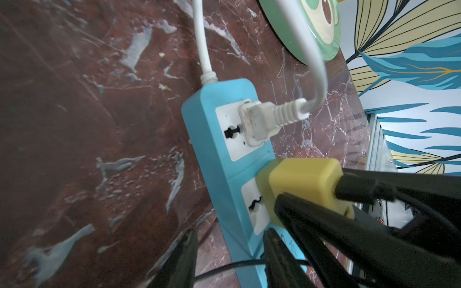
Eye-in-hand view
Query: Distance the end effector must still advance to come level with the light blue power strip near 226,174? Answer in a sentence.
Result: The fingertips would come level with the light blue power strip near 226,174 after a forward move of 1.8 cm.
